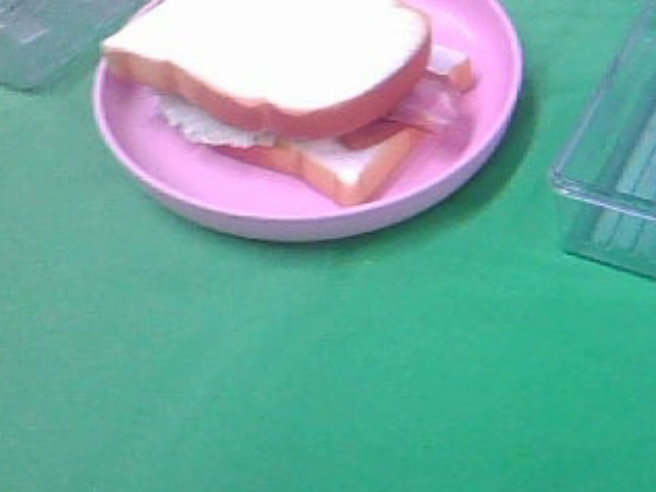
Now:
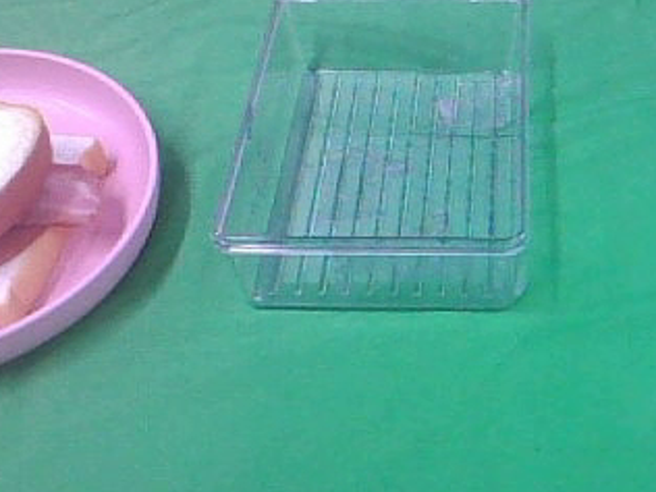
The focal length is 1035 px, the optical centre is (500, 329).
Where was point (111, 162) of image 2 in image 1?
[474, 81]
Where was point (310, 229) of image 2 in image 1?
[637, 190]
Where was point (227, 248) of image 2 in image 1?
[558, 187]
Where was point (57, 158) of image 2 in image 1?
[430, 66]
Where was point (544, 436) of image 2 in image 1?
out of view
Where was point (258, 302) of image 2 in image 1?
[568, 247]
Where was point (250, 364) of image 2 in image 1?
[547, 303]
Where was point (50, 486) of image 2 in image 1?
[347, 360]
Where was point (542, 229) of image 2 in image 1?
out of view
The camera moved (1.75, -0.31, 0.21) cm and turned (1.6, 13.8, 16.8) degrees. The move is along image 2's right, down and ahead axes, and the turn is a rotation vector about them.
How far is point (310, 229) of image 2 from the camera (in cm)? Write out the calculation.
In image 1: (637, 190)
Lens distortion: small
Corrected for the turn = (637, 190) rotated by (-1.6, -13.8, -16.8) degrees = (348, 222)
Disparity in x = 348 - 310 = 38 px
Pixels from centre = 348 - 500 = -152 px
Depth = (focal length · move right - pixels from centre · move ahead) / disparity = (1035 · 1.75 - (-152) · 0.21) / 38 = (1811.25 - (-31.92)) / 38 = 1843.17 / 38 = 48.5 cm
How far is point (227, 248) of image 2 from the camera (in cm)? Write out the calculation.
In image 1: (558, 187)
Lens distortion: small
Corrected for the turn = (558, 187) rotated by (-1.6, -13.8, -16.8) degrees = (270, 240)
Disparity in x = 270 - 227 = 43 px
Pixels from centre = 270 - 500 = -230 px
Depth = (focal length · move right - pixels from centre · move ahead) / disparity = (1035 · 1.75 - (-230) · 0.21) / 43 = (1811.25 - (-48.3)) / 43 = 1859.55 / 43 = 43.2 cm
